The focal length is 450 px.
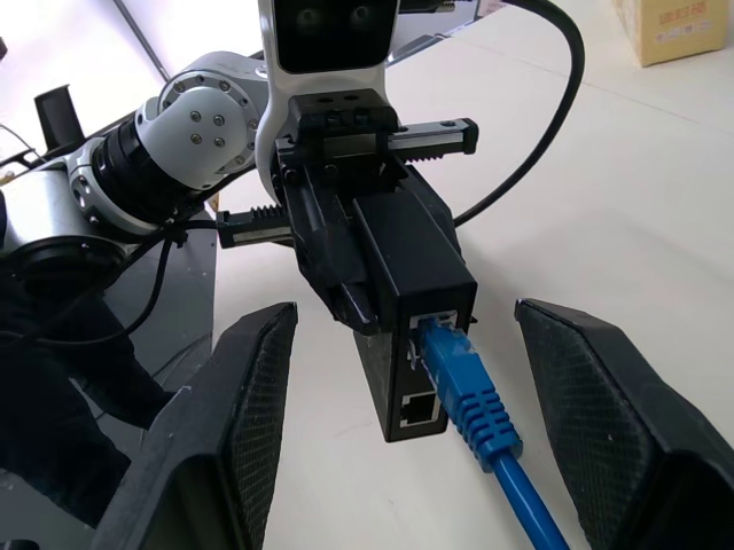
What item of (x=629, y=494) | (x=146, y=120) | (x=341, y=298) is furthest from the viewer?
(x=146, y=120)

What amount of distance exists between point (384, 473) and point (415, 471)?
0.02 metres

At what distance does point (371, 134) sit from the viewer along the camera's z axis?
155 millimetres

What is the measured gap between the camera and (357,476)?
0.22 metres

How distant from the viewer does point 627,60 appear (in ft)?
1.37

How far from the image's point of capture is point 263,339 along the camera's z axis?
0.08 metres

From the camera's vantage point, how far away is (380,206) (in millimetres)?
129

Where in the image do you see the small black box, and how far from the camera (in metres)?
(407, 268), 0.112 metres

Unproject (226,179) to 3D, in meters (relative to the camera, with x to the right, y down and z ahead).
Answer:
(-0.078, -0.056, 0.263)

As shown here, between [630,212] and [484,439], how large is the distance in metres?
0.25

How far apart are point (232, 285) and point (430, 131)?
0.887ft

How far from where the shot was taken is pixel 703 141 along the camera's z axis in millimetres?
302

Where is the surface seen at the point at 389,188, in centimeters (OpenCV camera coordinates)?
(1.0, -3.0, 15.7)

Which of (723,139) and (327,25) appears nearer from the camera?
(327,25)

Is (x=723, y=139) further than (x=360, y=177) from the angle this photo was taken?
Yes

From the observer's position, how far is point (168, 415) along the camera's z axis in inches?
2.51

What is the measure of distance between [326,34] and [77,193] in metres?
0.18

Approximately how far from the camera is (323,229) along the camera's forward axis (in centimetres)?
12.7
